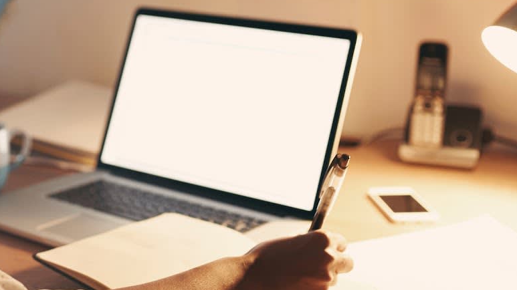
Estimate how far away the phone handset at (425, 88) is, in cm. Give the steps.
Edges: (433, 41), (422, 147)
Physical size parallel to the image plane ≈ 16.7 cm
Apparent size = √((433 - 422)² + (147 - 41)²) = 107 px
Focal length ≈ 840 px
Distance from the camera = focal length × physical size / apparent size = 840 × 16.7 / 107 = 131.1 cm
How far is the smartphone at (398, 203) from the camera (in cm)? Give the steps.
Edges: (367, 193), (438, 218)
Physical size parallel to the image plane ≈ 10.3 cm
Apparent size = √((438 - 367)² + (218 - 193)²) = 75 px
Distance from the camera = focal length × physical size / apparent size = 840 × 10.3 / 75 = 115.4 cm
